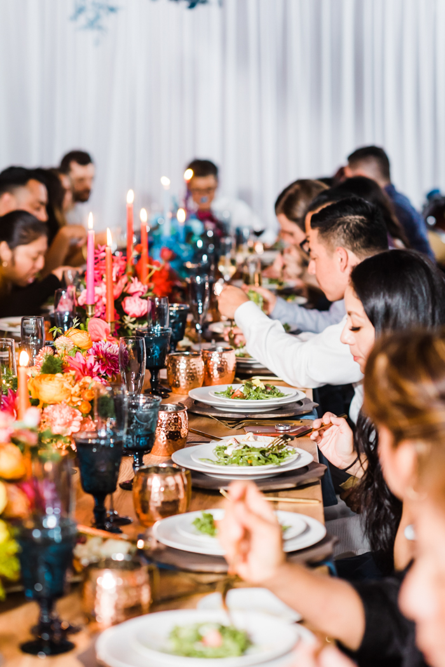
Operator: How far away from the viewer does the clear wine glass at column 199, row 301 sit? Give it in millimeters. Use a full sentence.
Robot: Measured from the camera, the clear wine glass at column 199, row 301 is 2989 millimeters away.
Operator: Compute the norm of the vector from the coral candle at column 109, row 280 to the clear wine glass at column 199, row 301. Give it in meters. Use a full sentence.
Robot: Measured point to point, the coral candle at column 109, row 280 and the clear wine glass at column 199, row 301 are 0.488 meters apart.
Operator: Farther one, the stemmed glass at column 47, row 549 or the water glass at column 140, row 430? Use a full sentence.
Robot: Out of the stemmed glass at column 47, row 549 and the water glass at column 140, row 430, the one further from the camera is the water glass.
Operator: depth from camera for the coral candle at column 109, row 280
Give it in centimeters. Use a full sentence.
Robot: Measured from the camera, the coral candle at column 109, row 280 is 254.2 centimeters away.
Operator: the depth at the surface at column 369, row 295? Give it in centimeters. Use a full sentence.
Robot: The range from the camera to the surface at column 369, row 295 is 224.7 centimeters.
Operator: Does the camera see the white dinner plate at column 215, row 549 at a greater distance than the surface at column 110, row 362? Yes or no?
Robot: no
